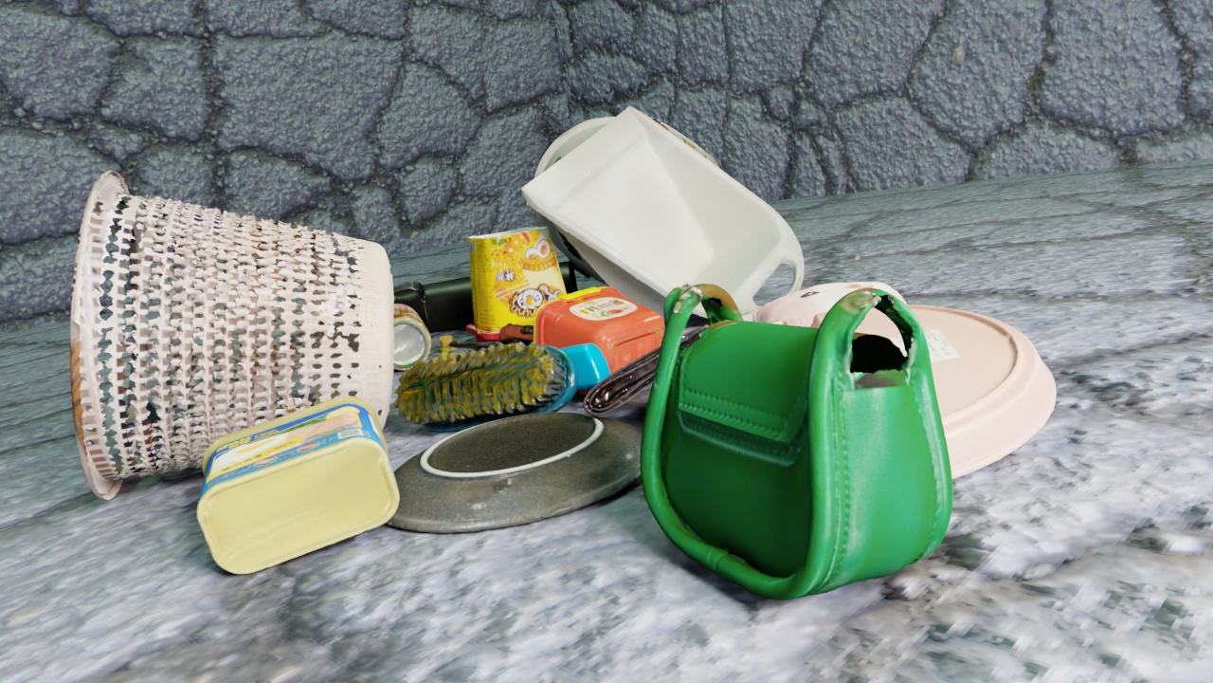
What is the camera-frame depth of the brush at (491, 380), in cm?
64.3
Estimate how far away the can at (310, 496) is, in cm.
48.1
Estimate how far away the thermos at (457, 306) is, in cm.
111.8
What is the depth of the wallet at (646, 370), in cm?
59.4
